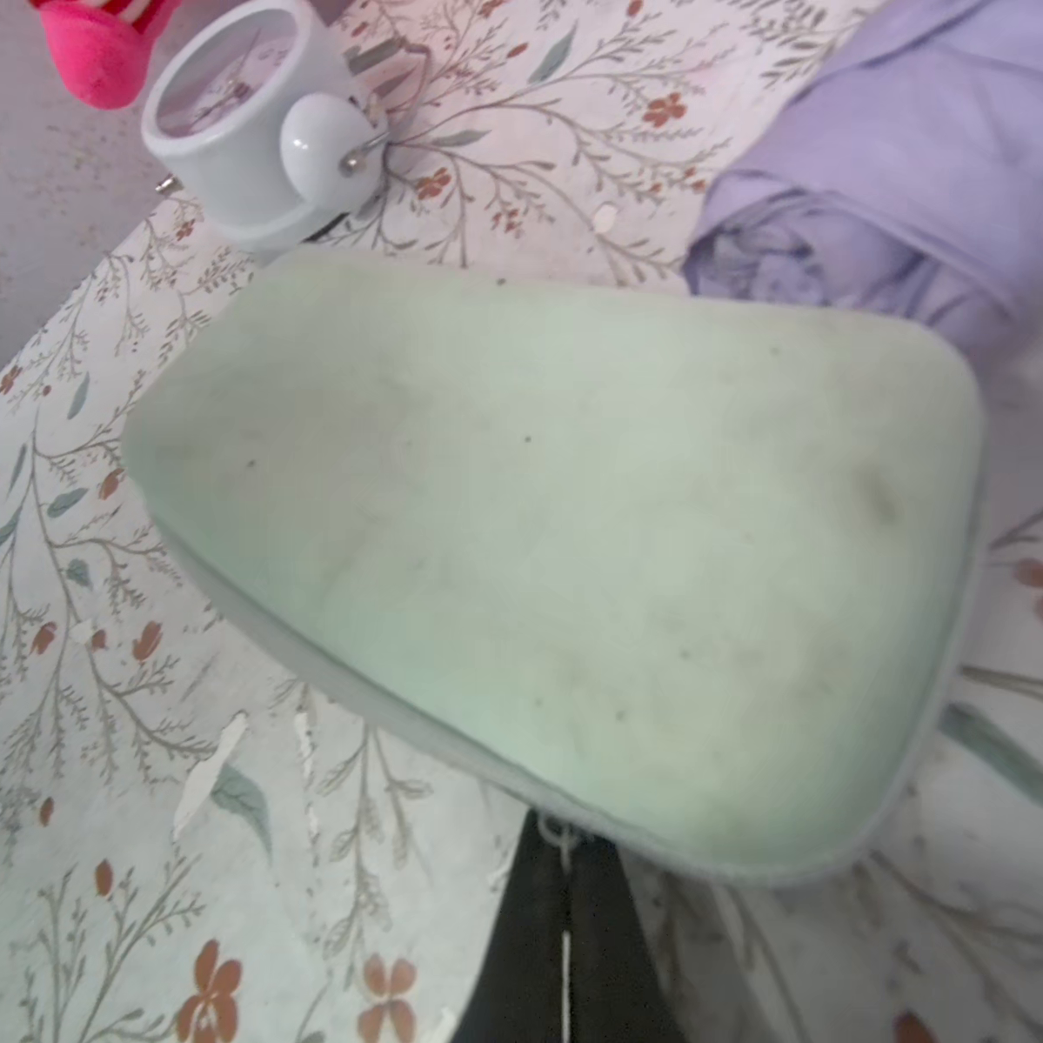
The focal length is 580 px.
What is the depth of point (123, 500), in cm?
22.1
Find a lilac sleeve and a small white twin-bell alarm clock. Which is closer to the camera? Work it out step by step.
Lilac sleeve: pixel (987, 139), depth ≈ 9.2 cm
Small white twin-bell alarm clock: pixel (263, 124), depth ≈ 20.7 cm
Comparison: 9.2 < 20.7
Closer to the camera: lilac sleeve
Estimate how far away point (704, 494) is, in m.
0.09
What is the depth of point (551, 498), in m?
0.10
